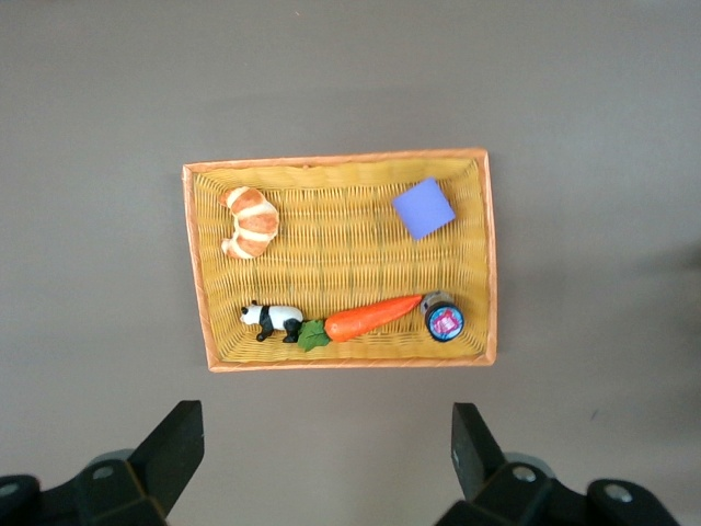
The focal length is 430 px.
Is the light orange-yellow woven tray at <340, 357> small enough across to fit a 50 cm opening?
yes
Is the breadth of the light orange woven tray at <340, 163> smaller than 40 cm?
yes
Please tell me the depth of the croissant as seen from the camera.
56.7 cm
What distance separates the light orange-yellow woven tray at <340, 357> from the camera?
59.3 cm
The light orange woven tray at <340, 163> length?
39.9 cm
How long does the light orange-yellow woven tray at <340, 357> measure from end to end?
39.9 cm
